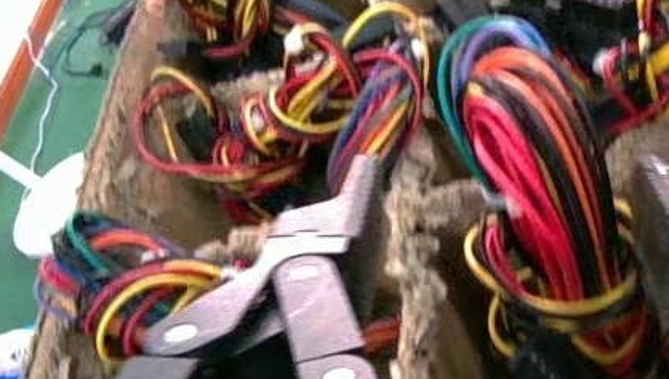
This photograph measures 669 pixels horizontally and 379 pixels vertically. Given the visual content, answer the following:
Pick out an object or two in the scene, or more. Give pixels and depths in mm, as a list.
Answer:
- power supply (548,205): 138 mm

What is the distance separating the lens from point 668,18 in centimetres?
17.4

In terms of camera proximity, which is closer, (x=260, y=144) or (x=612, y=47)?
(x=612, y=47)

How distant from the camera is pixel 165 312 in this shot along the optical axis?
0.214m

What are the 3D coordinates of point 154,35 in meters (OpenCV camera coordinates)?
(-0.073, -0.065, 0.308)

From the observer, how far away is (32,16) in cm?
321.4

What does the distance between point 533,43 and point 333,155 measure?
0.090 m

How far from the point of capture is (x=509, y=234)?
0.155m

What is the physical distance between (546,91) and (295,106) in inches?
4.63

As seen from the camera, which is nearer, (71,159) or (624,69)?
(624,69)

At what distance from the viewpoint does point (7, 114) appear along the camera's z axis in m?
2.945

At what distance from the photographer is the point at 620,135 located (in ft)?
0.582

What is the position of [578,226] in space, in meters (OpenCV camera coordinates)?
(0.051, 0.008, 0.141)

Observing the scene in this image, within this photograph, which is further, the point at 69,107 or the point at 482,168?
the point at 69,107

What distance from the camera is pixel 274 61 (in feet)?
0.986

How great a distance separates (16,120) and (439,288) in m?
2.945

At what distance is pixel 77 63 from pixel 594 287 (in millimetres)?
2920

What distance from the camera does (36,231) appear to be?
2.356m
